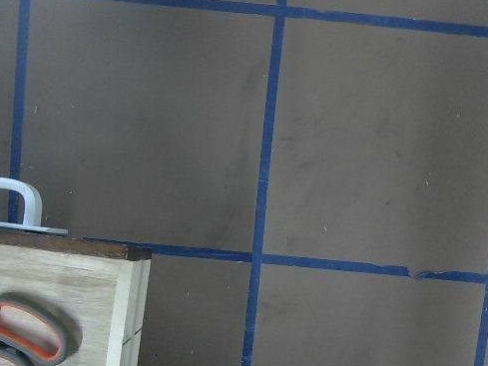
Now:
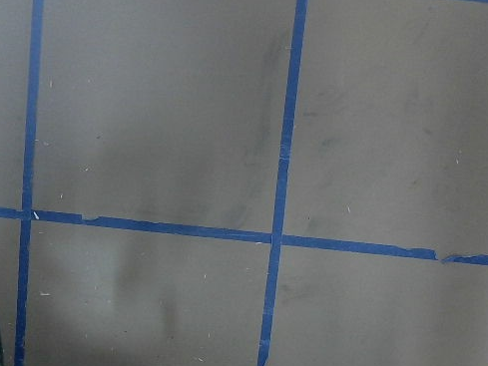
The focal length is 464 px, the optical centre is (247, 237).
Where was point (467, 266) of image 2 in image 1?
[438, 282]
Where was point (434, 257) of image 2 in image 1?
[407, 274]
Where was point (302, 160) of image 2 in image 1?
[281, 182]
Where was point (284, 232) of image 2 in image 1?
[264, 251]
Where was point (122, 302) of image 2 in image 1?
hidden
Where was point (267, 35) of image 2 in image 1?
[246, 63]
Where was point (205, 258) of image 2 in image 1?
[187, 278]
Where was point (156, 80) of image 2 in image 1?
[138, 106]
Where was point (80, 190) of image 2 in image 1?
[65, 213]
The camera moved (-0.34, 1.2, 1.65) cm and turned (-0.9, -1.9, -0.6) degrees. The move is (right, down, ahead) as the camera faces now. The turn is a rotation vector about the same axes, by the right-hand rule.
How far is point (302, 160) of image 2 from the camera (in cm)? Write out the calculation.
Match in image 1: (281, 182)
Lens distortion: small
Without the rotation = (281, 182) rotated by (0.9, 1.9, 0.6) degrees = (297, 175)
Shift in y = 175 − 160 = 15 px
Pixels from centre = 175 − 237 = -62 px
Depth = (focal length × move down − pixels from centre × move ahead) ÷ shift = (464 × 1.2 − (-62) × 1.65) ÷ 15 = (556.8 − (-102.3)) ÷ 15 = 659.1 ÷ 15 = 43.9 cm
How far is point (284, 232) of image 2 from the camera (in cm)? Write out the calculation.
Match in image 1: (264, 251)
Lens distortion: small
Without the rotation = (264, 251) rotated by (0.9, 1.9, 0.6) degrees = (279, 244)
Shift in y = 244 − 232 = 12 px
Pixels from centre = 244 − 237 = 7 px
Depth = (focal length × move down − pixels from centre × move ahead) ÷ shift = (464 × 1.2 − 7 × 1.65) ÷ 12 = (556.8 − 11.55) ÷ 12 = 545.25 ÷ 12 = 45.4 cm
